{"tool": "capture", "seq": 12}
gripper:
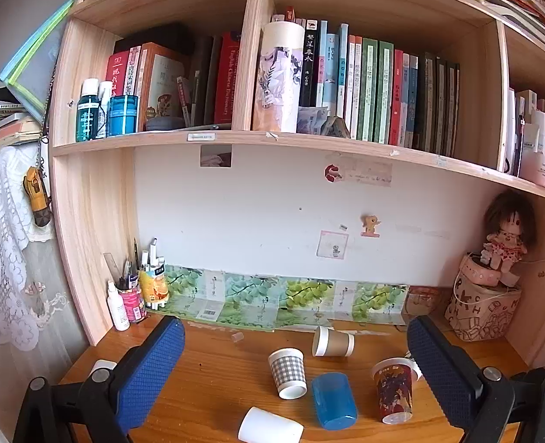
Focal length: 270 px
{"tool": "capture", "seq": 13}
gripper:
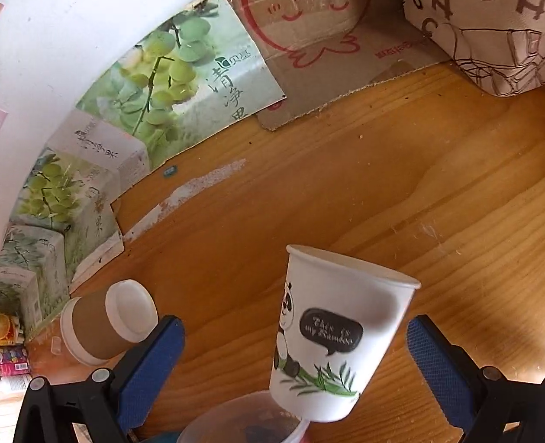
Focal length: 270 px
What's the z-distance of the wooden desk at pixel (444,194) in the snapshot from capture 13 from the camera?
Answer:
15.5 cm
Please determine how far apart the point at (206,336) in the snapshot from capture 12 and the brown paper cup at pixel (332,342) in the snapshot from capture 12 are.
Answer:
30.1 cm
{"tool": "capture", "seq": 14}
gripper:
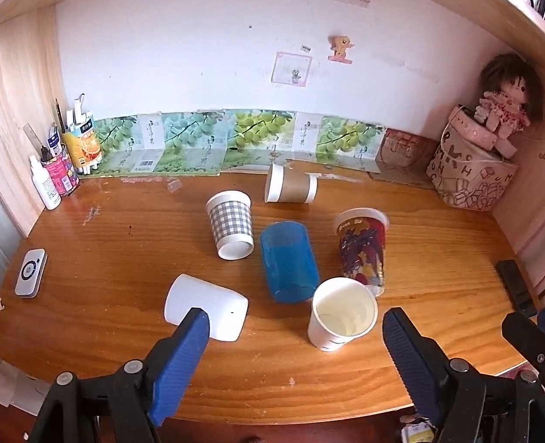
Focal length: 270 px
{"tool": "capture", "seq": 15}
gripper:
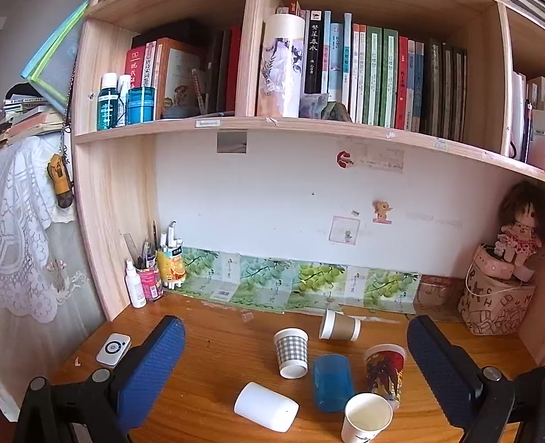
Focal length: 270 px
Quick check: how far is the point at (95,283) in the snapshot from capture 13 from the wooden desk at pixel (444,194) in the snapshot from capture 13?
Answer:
36.0 cm
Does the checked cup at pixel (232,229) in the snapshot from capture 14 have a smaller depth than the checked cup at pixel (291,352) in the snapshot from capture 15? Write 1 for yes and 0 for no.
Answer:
1
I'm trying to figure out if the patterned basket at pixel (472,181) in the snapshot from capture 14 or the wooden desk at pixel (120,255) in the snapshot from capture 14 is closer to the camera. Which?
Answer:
the wooden desk
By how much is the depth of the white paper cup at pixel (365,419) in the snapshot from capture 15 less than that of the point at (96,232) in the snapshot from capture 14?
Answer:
10.4 cm
